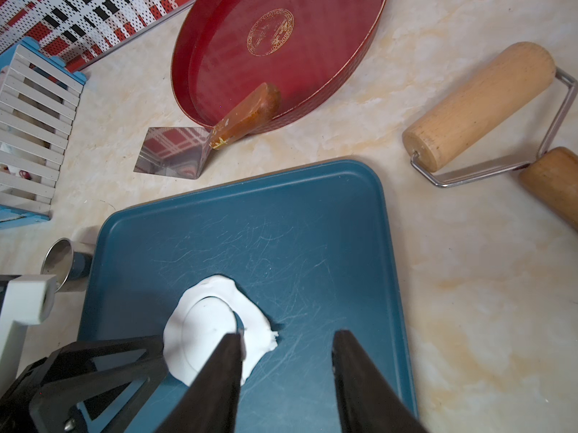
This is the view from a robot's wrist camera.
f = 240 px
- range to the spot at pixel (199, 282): 25.4 cm
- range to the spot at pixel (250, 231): 25.1 cm
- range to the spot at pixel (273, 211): 24.9 cm
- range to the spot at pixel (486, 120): 17.5 cm
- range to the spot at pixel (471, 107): 17.4 cm
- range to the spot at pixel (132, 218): 33.2 cm
